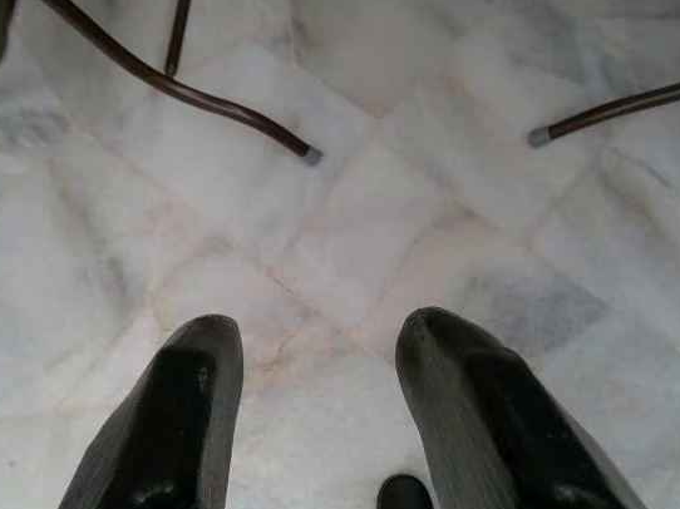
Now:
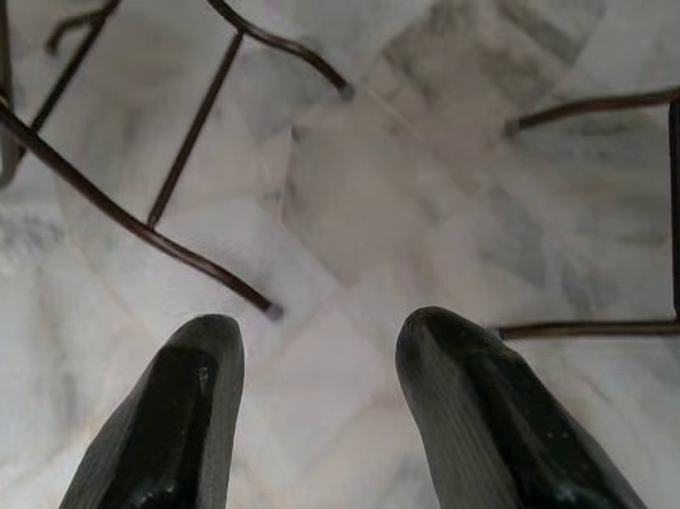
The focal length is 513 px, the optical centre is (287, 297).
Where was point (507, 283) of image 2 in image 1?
[544, 85]
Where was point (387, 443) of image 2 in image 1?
[452, 261]
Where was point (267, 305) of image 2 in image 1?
[306, 148]
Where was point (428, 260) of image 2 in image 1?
[459, 76]
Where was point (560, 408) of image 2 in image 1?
on the gripper
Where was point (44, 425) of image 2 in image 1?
[101, 312]
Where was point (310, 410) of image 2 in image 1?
[368, 245]
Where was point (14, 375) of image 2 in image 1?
[56, 271]
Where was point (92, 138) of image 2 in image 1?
hidden
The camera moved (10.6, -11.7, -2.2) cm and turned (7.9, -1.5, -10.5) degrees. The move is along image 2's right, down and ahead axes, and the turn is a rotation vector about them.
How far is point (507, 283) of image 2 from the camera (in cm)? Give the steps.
Match in image 1: (544, 85)
Lens distortion: small
Corrected for the turn = (544, 85) rotated by (-7.9, 1.5, 10.5) degrees = (578, 210)
Shift in y = 210 - 283 = -73 px
Pixels from centre = 210 - 297 = -87 px
Depth = (focal length · move down - pixels from centre · move ahead) / shift = (513 · (-11.7) - (-87) · (-2.2)) / (-73) = (-6002.1 - 191.4) / (-73) = -6193.5 / (-73) = 84.8 cm
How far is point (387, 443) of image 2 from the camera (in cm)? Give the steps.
Match in image 1: (452, 261)
Lens distortion: small
Corrected for the turn = (452, 261) rotated by (-7.9, 1.5, 10.5) degrees = (465, 364)
Shift in y = 364 - 443 = -79 px
Pixels from centre = 364 - 297 = 67 px
Depth = (focal length · move down - pixels from centre · move ahead) / shift = (513 · (-11.7) - 67 · (-2.2)) / (-79) = (-6002.1 - (-147.4)) / (-79) = -5854.7 / (-79) = 74.1 cm
